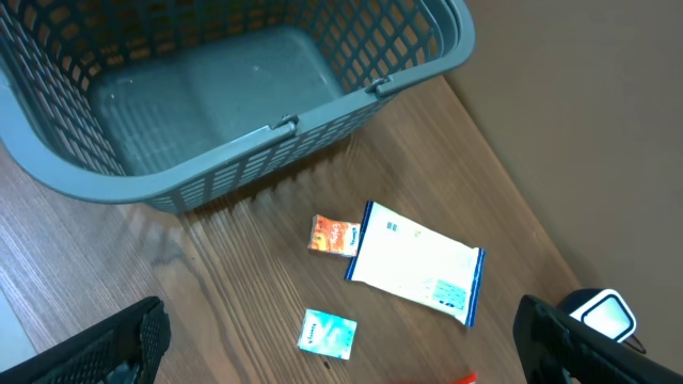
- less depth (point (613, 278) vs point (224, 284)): Point (224, 284).
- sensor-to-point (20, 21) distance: 31.7 cm.
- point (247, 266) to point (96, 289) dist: 18.8 cm.
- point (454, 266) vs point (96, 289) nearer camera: Point (96, 289).
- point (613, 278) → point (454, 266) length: 34.7 cm.
